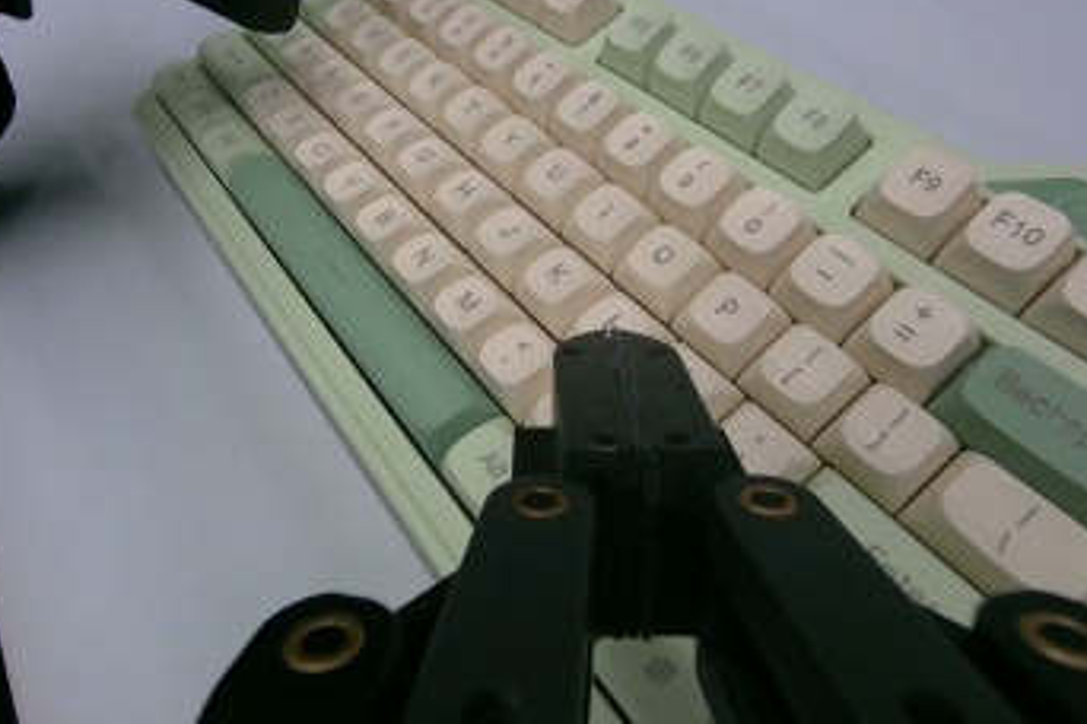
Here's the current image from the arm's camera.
Operator: Regarding the picture, is the green space bar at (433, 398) down or up from the keyboard at (497, 166)?
Robot: Down.
Operator: Is the width of the green space bar under 39 mm?
Robot: Yes.
